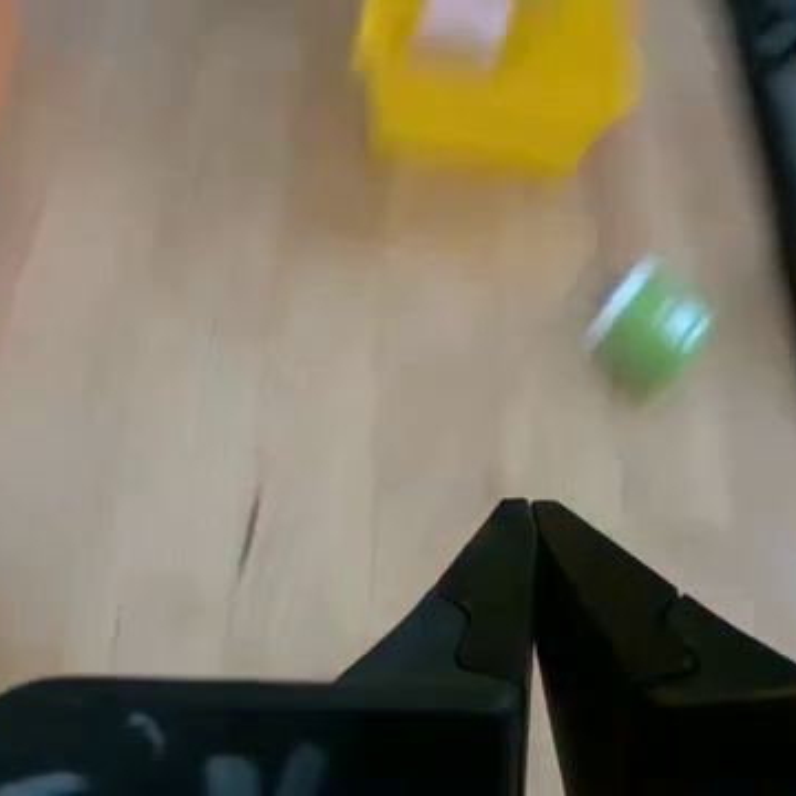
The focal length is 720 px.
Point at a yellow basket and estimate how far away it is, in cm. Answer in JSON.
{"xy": [516, 118], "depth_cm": 30.1}
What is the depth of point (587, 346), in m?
0.305
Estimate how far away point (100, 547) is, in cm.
23.5
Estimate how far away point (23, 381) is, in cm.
25.5
